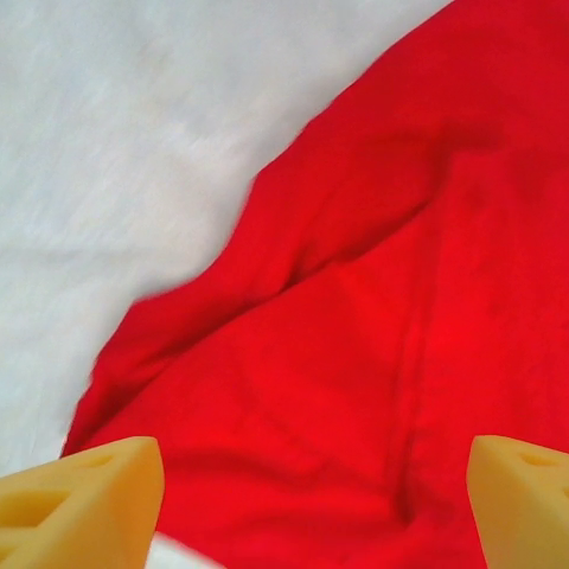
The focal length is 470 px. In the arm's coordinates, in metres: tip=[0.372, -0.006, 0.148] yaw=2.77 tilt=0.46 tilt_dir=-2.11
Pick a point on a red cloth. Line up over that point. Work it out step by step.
Red cloth: pixel (461, 263)
Spot straight below the gripper: (292, 365)
Gap right in the image: about 0.080 m
Gap up in the image: about 0.045 m
Image right, in the arm's axes = (cos(yaw), sin(yaw)) = (cos(2.77), sin(2.77)) = (-0.932, 0.363)
Image up, in the arm's axes = (-sin(yaw), cos(yaw)) = (-0.363, -0.932)
Move = gap right * image right + gap up * image up = 0.080 * (-0.932, 0.363) + 0.045 * (-0.363, -0.932) = (-0.091, -0.013) m
Goal = tip + move = (0.372, -0.006) + (-0.091, -0.013) = (0.281, -0.019) m
Length of the move = sqrt((-0.091)^2 + (-0.013)^2) = 0.092 m
Lined up before the move (within 0.02 m)? 0.092 >= 0.02, so no
